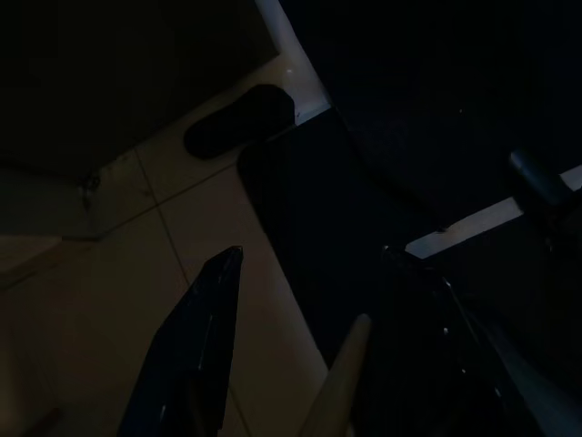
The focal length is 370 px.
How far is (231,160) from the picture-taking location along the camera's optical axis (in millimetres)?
700

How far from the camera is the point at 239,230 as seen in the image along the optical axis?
0.690m

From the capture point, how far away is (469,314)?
7.5 cm

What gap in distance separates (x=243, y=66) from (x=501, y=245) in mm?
532

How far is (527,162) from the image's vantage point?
0.574 metres

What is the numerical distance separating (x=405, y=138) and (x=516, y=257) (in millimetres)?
262

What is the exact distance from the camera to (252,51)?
2.057ft

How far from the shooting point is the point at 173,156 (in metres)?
0.728

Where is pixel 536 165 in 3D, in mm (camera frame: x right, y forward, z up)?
(376, 567, 85)

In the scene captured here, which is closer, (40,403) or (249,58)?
(249,58)

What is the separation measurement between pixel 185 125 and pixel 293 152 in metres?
0.226

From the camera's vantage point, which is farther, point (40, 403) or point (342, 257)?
point (40, 403)

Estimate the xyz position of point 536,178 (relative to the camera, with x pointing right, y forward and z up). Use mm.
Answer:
(371, 560, 63)

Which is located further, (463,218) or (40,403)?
(40,403)

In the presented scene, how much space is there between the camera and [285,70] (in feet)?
2.245

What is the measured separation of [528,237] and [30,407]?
41.76 inches

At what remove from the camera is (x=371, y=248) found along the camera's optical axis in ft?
2.059

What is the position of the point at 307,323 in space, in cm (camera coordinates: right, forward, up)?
(2.5, 65.3, -18.3)

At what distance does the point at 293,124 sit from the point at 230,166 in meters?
0.141

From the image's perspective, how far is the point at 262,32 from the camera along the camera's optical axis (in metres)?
0.592

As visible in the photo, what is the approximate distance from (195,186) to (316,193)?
23.7cm
